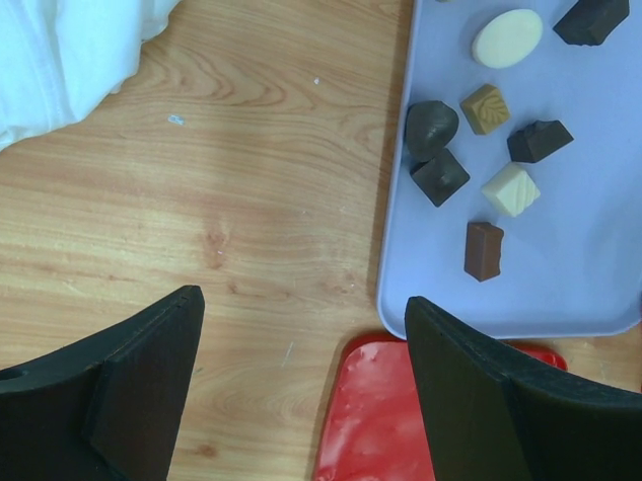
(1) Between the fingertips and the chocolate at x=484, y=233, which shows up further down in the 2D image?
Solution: The fingertips are further down in the 2D image.
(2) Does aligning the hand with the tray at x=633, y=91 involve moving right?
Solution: Yes
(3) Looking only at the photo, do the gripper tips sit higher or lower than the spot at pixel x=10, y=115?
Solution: The gripper tips are lower in the photo.
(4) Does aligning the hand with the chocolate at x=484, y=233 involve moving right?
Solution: Yes
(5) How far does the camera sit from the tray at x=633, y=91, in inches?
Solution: Its depth is about 10.9 inches.
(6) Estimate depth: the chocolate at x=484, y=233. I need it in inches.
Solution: 11.0 inches from the camera.
